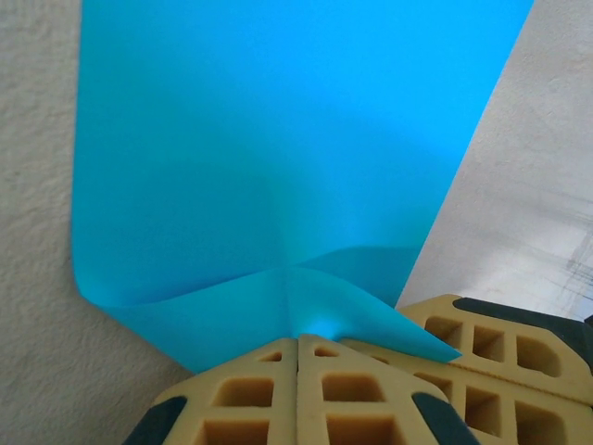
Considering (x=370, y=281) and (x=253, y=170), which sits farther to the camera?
(x=370, y=281)

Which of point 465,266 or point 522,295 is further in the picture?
point 522,295

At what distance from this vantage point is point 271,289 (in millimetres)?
87

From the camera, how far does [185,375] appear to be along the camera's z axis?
8.1 centimetres

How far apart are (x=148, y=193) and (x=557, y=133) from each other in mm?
203

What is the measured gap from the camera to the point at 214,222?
7.1 centimetres

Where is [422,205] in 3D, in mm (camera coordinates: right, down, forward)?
(43, -5, 121)

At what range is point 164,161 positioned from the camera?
0.061 m

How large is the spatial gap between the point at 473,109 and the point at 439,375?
83 mm

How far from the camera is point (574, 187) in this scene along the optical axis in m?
0.243

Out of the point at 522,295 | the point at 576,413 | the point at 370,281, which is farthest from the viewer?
the point at 522,295

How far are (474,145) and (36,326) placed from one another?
0.135 meters

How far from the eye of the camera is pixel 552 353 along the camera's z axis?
0.097 metres

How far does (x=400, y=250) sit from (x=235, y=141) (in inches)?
2.99

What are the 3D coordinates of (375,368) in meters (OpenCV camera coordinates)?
(0.017, 0.030, 0.072)

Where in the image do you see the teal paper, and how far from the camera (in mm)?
(279,139), 74 mm

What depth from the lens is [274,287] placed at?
0.087 meters

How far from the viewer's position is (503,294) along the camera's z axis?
22.7 centimetres
